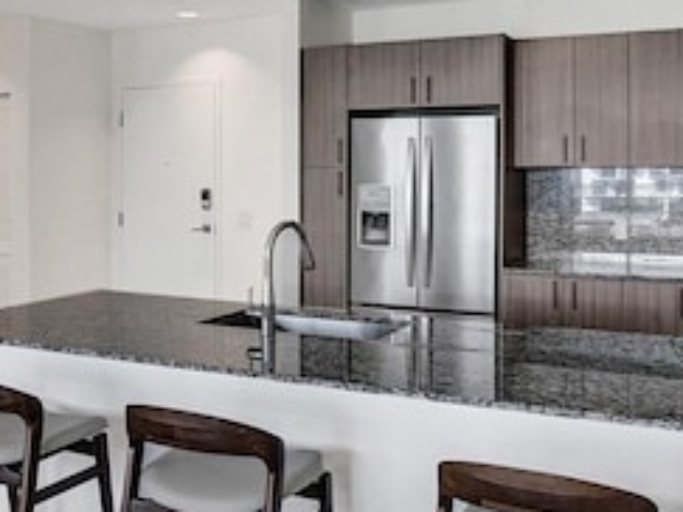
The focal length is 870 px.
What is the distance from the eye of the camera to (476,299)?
16.6 ft

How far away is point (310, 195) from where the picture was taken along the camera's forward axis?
17.6ft

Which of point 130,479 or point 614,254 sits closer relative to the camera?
point 130,479

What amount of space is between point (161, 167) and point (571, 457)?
184 inches

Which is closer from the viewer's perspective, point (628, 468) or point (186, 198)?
point (628, 468)

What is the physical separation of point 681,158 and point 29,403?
368cm

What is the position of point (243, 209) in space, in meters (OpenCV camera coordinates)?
(-0.70, -0.34, 6.12)

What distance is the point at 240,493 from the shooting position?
2.29 meters

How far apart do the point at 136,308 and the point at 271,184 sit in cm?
264

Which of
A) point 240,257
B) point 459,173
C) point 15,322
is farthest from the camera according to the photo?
point 240,257

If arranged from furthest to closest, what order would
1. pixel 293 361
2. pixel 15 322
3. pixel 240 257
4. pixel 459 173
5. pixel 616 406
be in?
pixel 240 257
pixel 459 173
pixel 15 322
pixel 293 361
pixel 616 406

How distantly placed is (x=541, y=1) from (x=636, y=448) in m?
3.59

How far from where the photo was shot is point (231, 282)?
6.19 m

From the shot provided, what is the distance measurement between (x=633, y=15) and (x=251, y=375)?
12.1ft

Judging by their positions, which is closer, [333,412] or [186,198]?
[333,412]

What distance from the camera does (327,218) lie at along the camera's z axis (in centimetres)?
533

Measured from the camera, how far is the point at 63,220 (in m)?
6.28

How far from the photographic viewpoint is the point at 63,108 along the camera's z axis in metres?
6.22

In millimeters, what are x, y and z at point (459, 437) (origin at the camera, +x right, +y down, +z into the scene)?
(316, 484, 2473)

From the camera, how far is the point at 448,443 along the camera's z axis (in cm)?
249

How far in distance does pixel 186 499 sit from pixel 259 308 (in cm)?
123

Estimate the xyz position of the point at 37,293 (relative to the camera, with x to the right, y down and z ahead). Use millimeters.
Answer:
(-2153, 254, 6119)

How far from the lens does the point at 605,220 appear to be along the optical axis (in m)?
5.24
